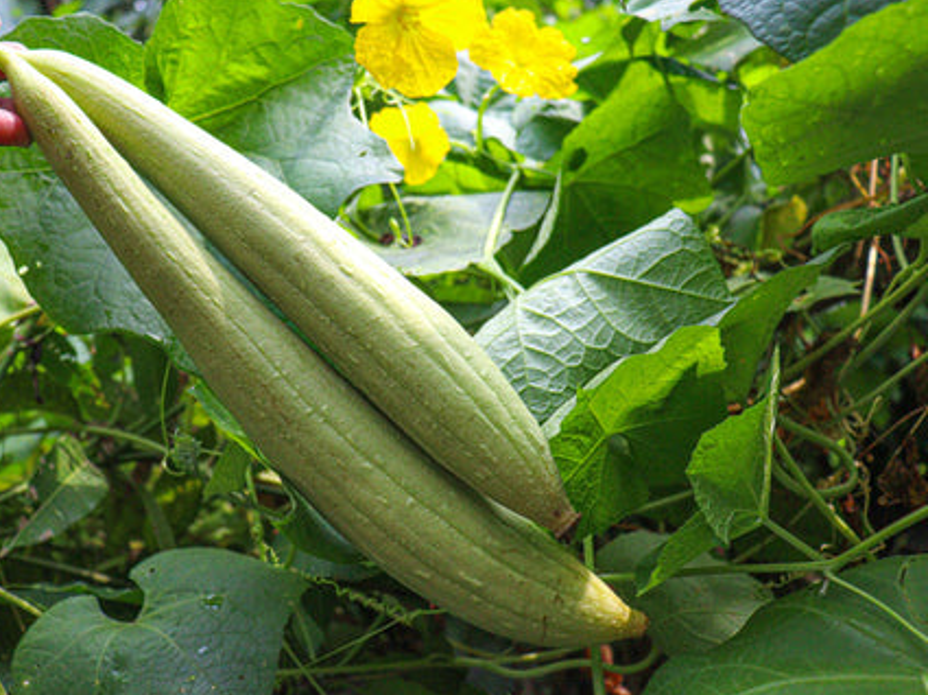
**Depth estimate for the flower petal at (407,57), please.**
About 62.2 cm.

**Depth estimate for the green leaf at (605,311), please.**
About 56.1 cm.

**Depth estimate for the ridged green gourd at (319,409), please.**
About 47.8 cm.

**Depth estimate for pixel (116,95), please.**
About 50.3 cm.

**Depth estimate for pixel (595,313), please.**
About 56.1 cm.

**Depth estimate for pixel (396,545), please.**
About 47.7 cm.

